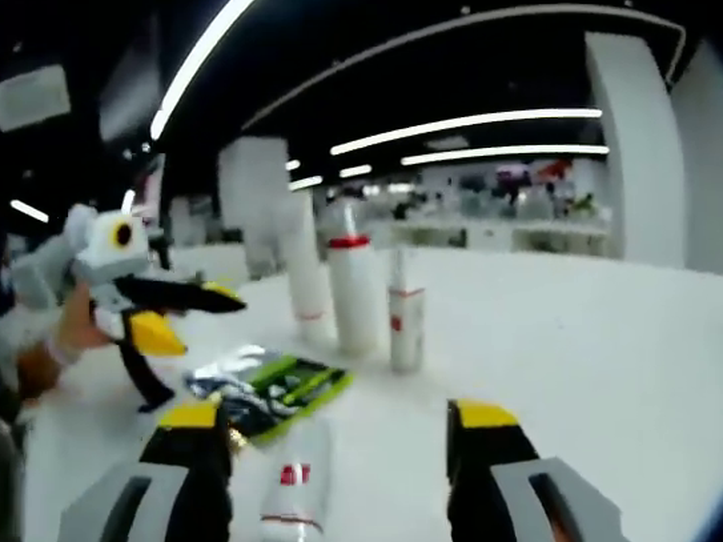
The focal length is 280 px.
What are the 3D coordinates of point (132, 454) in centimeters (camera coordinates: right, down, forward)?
(-18.3, 14.9, 13.4)

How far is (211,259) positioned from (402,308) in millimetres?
2204

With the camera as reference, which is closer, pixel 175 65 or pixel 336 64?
pixel 175 65

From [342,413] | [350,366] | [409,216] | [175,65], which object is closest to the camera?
[342,413]

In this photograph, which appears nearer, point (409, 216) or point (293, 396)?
point (293, 396)

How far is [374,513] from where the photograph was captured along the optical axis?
0.376 feet

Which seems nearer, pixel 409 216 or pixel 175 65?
pixel 175 65

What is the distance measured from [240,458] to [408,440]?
0.12 metres

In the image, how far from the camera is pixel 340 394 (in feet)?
0.78

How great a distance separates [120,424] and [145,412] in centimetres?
3.3

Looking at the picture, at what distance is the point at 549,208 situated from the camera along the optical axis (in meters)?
2.71

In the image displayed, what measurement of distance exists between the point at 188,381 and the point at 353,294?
21.3cm

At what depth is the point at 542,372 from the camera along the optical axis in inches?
8.77

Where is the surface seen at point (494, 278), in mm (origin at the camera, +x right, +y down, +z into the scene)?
(291, 15, 570)

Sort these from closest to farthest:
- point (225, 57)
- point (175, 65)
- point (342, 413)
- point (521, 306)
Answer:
point (342, 413) < point (521, 306) < point (175, 65) < point (225, 57)

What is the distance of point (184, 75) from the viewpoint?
1.88 m

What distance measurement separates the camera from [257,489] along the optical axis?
0.13m

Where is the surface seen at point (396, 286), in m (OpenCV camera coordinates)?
(0.031, 0.014, 0.252)

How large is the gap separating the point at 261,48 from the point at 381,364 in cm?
343.4

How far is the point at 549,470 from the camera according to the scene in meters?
0.05

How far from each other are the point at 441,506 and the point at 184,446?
0.14 meters

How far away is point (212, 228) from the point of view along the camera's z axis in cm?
455.6

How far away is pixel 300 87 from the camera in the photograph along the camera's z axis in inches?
119.63
